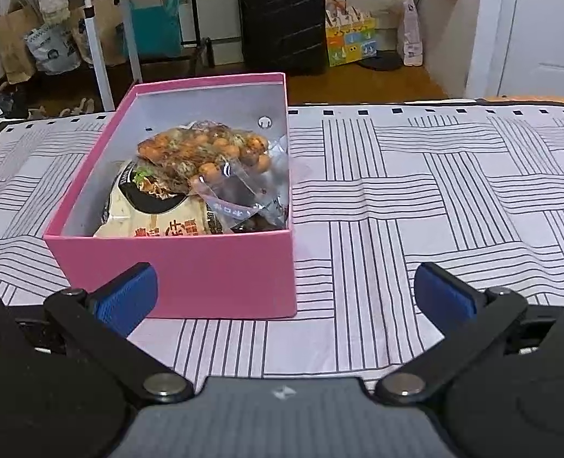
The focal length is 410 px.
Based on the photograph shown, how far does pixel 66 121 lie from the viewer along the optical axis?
656 mm

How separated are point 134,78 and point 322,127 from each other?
103.3 cm

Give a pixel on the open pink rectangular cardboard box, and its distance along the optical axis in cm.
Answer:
(189, 277), 32.2 cm

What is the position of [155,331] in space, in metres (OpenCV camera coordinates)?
(-0.115, 0.098, 0.357)

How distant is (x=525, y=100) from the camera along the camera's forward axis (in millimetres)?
636

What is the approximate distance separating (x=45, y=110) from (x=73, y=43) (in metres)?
0.317

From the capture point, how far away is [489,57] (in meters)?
1.283

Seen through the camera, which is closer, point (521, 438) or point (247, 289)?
point (521, 438)

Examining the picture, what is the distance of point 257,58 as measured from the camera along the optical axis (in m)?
1.636

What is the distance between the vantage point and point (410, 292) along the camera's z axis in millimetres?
375

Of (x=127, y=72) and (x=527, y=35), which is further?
(x=127, y=72)

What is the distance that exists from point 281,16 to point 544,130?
1.270 metres

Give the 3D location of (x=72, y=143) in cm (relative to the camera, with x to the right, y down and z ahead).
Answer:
(-34.3, -13.1, 59.1)

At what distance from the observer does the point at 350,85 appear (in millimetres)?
1661

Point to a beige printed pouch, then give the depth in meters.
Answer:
(157, 220), 0.328 meters

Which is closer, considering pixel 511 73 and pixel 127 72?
pixel 511 73

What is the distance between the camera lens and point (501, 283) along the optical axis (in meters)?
0.363

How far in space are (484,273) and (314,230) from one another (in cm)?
18.8

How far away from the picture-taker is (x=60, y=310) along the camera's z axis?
0.083m
